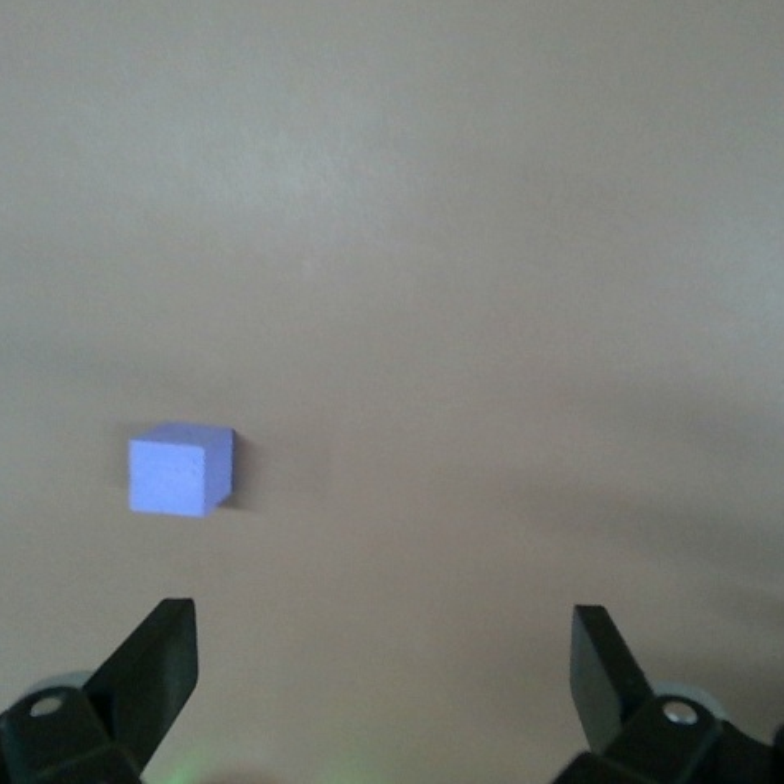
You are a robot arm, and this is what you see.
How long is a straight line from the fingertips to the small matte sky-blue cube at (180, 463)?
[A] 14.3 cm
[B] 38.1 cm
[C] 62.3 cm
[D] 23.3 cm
B
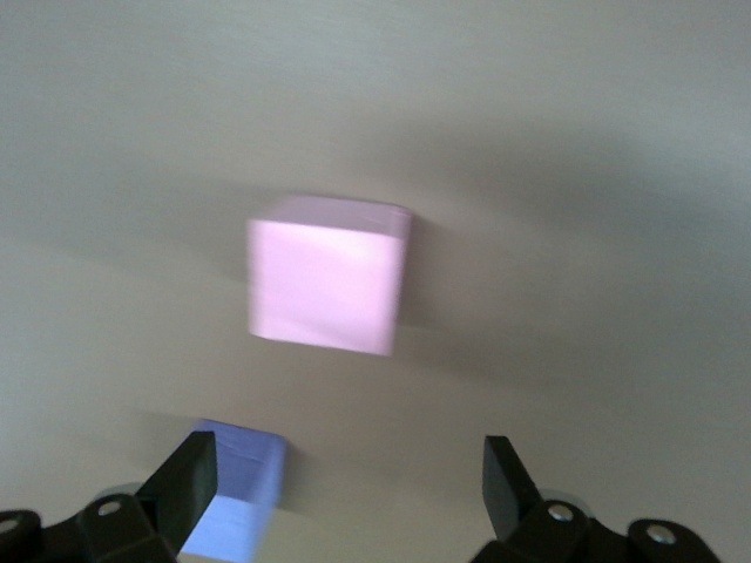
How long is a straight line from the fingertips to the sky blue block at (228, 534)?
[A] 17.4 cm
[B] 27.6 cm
A
